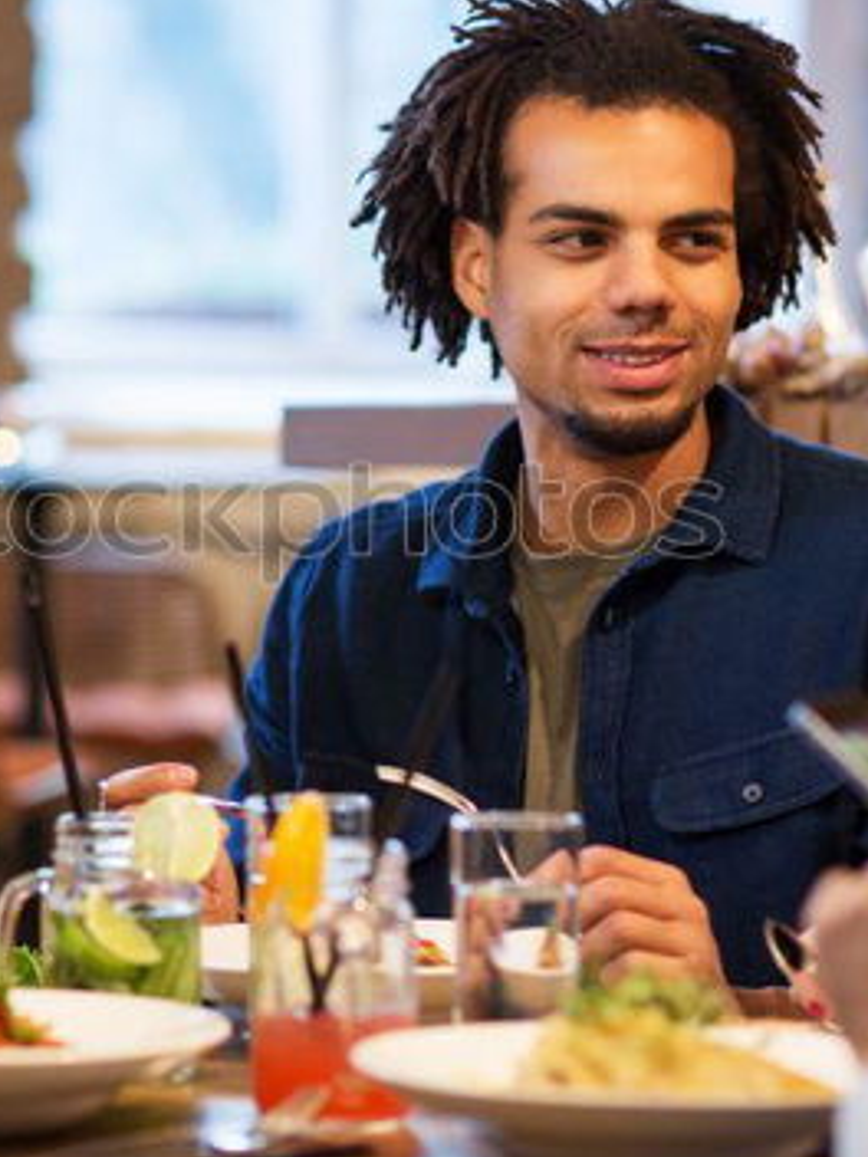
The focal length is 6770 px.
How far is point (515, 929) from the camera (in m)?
3.336
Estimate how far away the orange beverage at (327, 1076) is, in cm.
328.1
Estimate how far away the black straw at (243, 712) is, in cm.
372.5
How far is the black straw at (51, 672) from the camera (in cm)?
354.0
